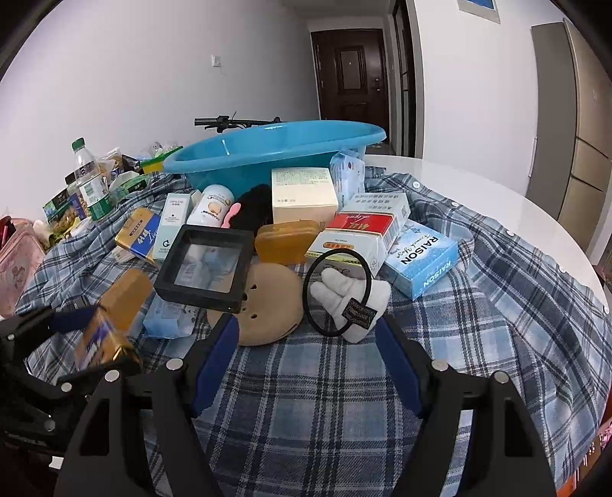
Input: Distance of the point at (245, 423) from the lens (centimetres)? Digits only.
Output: 11.1
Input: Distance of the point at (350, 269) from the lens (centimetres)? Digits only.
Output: 15.7
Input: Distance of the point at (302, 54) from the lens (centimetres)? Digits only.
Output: 244.2
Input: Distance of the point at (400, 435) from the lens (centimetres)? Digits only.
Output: 9.4
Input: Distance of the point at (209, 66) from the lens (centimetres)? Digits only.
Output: 97.8
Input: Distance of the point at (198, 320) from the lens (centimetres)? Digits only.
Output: 17.8
